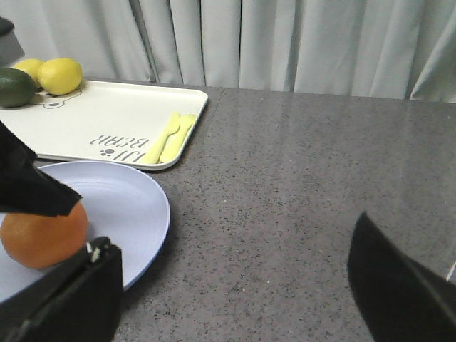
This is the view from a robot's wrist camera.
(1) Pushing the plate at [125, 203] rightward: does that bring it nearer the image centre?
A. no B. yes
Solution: B.
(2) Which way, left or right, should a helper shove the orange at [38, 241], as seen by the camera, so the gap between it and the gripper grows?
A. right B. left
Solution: B.
